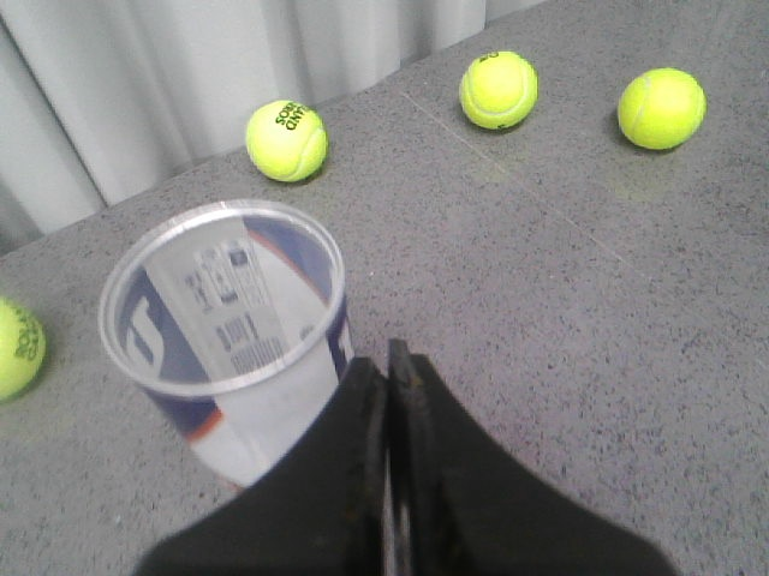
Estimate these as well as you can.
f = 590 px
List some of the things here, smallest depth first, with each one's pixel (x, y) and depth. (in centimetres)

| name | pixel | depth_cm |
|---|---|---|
| white plastic cup | [231, 317] | 24.4 |
| yellow tennis ball | [22, 336] | 37.5 |
| yellow tennis ball | [287, 141] | 47.6 |
| yellow tennis ball | [661, 108] | 47.6 |
| yellow tennis ball | [498, 90] | 50.7 |

